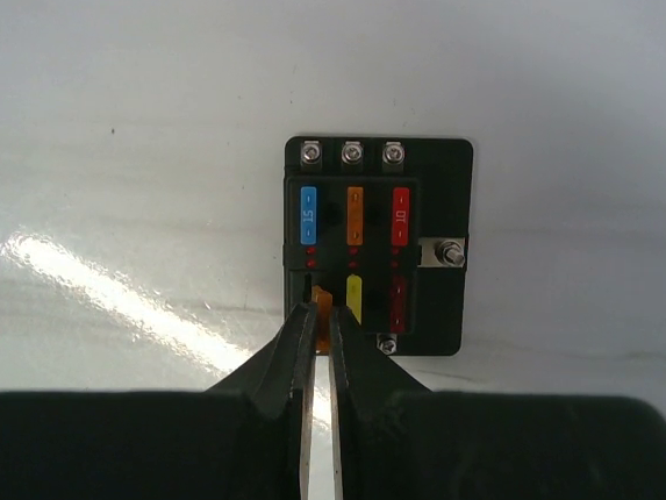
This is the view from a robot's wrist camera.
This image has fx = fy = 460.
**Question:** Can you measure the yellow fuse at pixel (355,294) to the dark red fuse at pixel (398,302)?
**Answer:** 1.7 centimetres

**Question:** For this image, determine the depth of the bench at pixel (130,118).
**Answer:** 17.2 centimetres

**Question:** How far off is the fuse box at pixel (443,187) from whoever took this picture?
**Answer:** 17.2 centimetres

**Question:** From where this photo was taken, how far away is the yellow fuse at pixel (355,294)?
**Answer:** 15.8 centimetres

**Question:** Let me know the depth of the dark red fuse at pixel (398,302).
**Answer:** 16.3 centimetres

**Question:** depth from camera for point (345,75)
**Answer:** 17.0 centimetres

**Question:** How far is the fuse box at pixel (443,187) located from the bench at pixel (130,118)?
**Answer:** 12.1 centimetres

